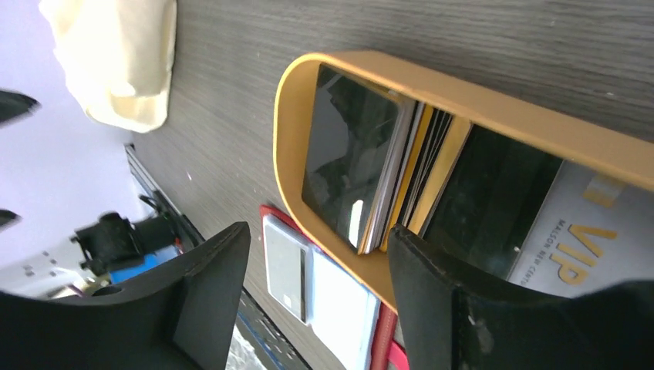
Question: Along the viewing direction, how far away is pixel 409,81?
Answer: Around 0.123 metres.

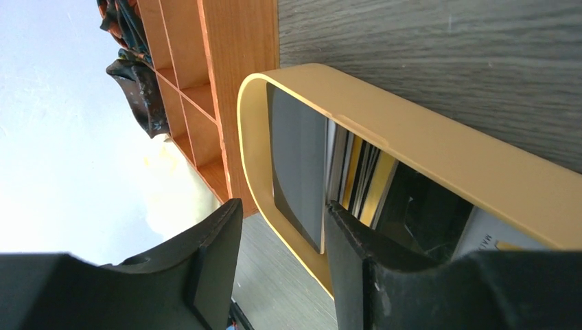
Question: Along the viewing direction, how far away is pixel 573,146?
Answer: Around 0.087 metres.

